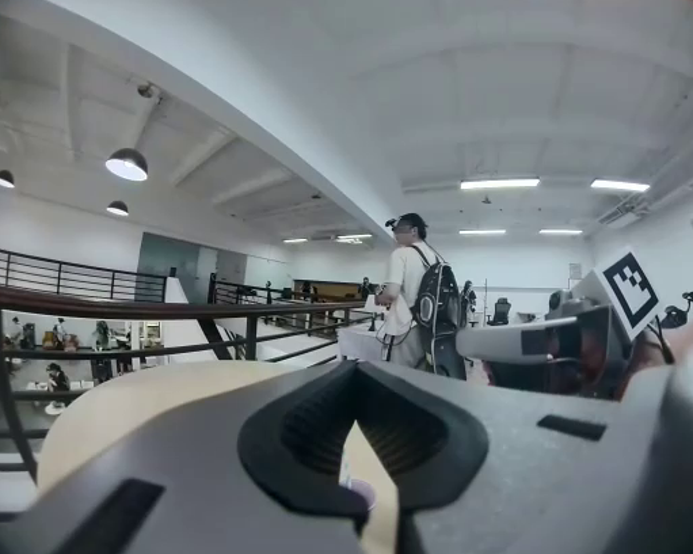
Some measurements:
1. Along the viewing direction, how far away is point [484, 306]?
Point [484, 306] sits about 5.23 m away.
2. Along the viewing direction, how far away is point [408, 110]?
Point [408, 110] sits about 2.23 m away.
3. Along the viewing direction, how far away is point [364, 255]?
Point [364, 255] sits about 6.26 m away.
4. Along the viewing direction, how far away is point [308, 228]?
Point [308, 228] sits about 6.86 m away.
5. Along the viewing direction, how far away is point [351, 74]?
Point [351, 74] sits about 1.74 m away.
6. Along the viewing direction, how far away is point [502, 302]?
Point [502, 302] sits about 4.90 m away.
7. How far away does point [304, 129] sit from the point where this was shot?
About 1.41 m from the camera.
